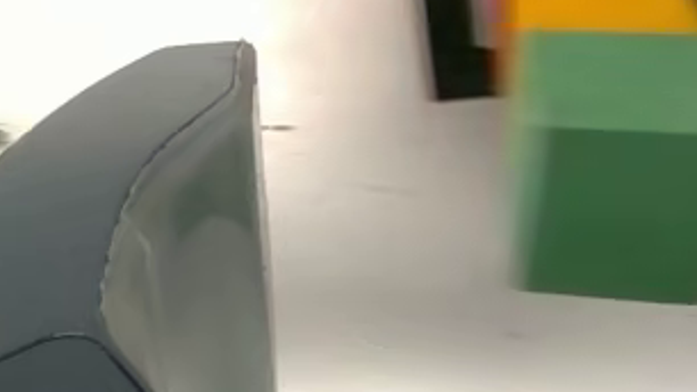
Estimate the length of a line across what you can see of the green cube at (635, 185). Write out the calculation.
Physical span ≈ 5.2 cm
Opposite edges: (633, 299), (639, 34)
Span in the image = √((639 − 633)² + (299 − 34)²) = 265 px
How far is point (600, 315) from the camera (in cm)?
33.4
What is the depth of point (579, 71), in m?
0.17
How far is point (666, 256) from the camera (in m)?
0.16
